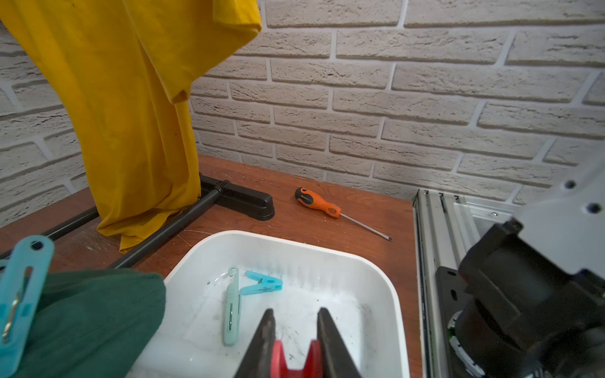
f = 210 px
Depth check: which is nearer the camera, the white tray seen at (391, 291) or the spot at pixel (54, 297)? Pretty sure it's the spot at pixel (54, 297).
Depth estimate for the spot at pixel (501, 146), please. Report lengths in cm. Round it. About 39 cm.
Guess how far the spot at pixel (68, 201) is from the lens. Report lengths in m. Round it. About 0.46 m from the camera.
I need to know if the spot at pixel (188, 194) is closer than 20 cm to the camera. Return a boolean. false
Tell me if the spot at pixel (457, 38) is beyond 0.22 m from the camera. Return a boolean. true
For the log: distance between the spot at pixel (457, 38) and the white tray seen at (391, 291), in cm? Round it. Around 39 cm, point to point.
